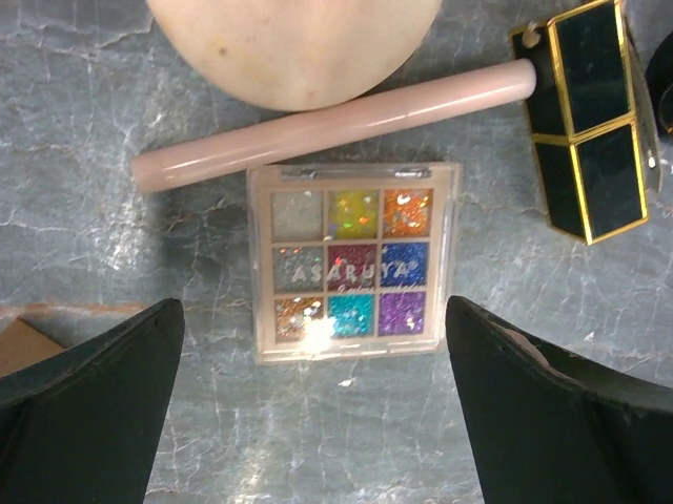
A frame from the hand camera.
From the point at <475, 436>, how far is the point at <470, 23> in cm? Roughly is fine.
Approximately 13 centimeters
Could you estimate how far the point at <92, 380> is from the camera in cm? Roughly is fine.
Approximately 9 centimeters
What distance is the point at <470, 23> from the camera at in cm? Roughly is fine.
Approximately 15 centimeters
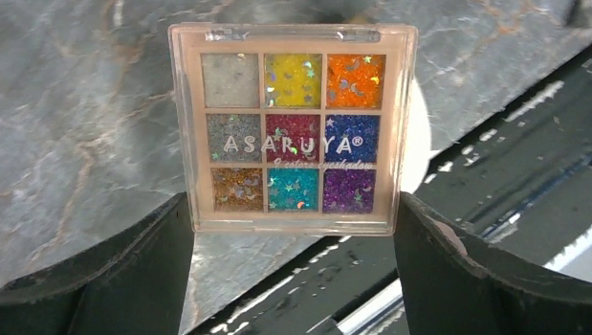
From the point at <355, 76>, how far is the point at <516, 25> in cm? Roughly is fine.
Approximately 17 centimeters
Could you estimate how far the point at <381, 12> is from the camera in cm? Roughly is fine.
Approximately 21 centimeters
What distance is the point at <516, 25> from the camera at in cm? Roughly is fine.
Approximately 24 centimeters
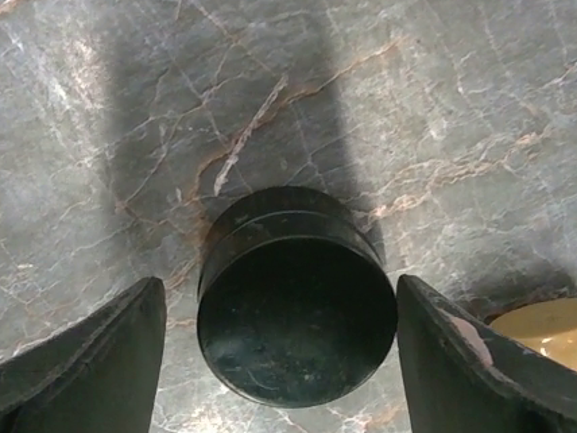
From the point at <43, 205>, how far is the point at <293, 113> in cm? Roughly is fine.
Approximately 7 centimeters
Could you estimate how far the point at <573, 350> is from the camera in cm? Roughly is fine.
Approximately 15 centimeters
What distance is the point at <264, 37> from the camera at in cm? Roughly is fine.
Approximately 14 centimeters
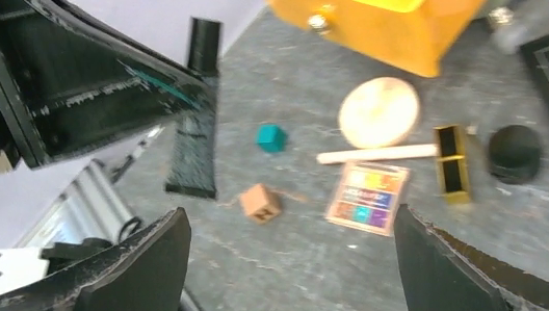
From the point at <314, 137>, how far is the point at <430, 255> in cm? Roughly is fine.
Approximately 43 centimeters
Could you estimate how far the point at <212, 288> is from the camera in cm? Roughly is fine.
Approximately 51 centimeters
What distance is the point at <314, 137> from the camera at in cm? Roughly is fine.
Approximately 53 centimeters
